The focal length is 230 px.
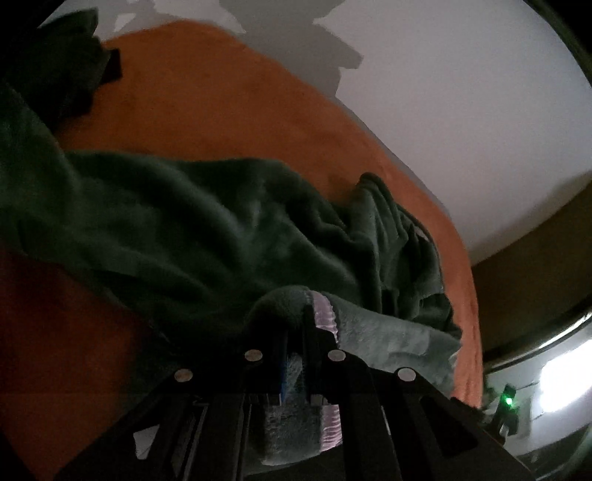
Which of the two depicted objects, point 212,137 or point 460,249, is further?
point 460,249

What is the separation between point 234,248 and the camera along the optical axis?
0.190 metres

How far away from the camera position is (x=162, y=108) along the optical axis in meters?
0.244

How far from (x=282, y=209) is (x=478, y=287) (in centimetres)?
117.5

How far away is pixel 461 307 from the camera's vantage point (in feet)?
1.650

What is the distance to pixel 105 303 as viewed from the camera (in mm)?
121

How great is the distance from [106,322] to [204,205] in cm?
12.7

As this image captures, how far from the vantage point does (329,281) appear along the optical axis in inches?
9.75

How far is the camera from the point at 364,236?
28.3cm

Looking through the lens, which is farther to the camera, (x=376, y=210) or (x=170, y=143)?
(x=376, y=210)

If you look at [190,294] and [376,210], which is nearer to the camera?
[190,294]

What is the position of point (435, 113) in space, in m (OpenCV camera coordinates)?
(0.493, -0.475, 0.582)

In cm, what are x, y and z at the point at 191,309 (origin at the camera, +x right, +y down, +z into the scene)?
(-7.4, 4.4, 14.8)

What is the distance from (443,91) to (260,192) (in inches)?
30.62

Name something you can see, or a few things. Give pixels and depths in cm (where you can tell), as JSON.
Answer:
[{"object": "small green light", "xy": [509, 402]}, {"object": "orange bed cover", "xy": [207, 100]}, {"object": "white wall", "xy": [463, 111], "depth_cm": 53.1}, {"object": "dark green fleece garment", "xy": [207, 229], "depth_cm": 18.1}]

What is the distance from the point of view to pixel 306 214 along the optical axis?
26.0 cm

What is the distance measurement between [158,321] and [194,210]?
96 mm

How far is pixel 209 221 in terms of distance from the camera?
182 millimetres
